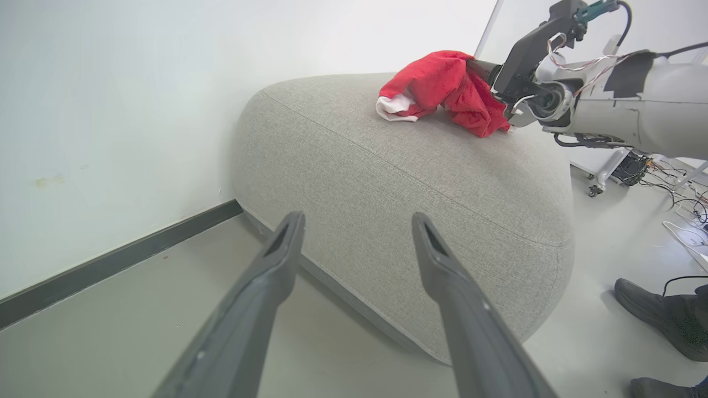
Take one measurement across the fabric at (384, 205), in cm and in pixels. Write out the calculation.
Real span ≈ 51.5 cm
Edge pixels: (233, 150), (569, 274)
Span in pixels = sqrt((569 - 233)^2 + (274 - 150)^2) = 358 px
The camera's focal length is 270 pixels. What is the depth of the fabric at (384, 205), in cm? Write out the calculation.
Distance from the camera = focal length * real span / span in pixels = 270 * 51.5 / 358 = 38.8 cm
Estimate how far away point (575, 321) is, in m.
0.705
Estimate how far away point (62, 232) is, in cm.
38.8
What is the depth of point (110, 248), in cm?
46.9
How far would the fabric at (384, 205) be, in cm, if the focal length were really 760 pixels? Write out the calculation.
Distance from the camera = focal length * real span / span in pixels = 760 * 51.5 / 358 = 109.3 cm
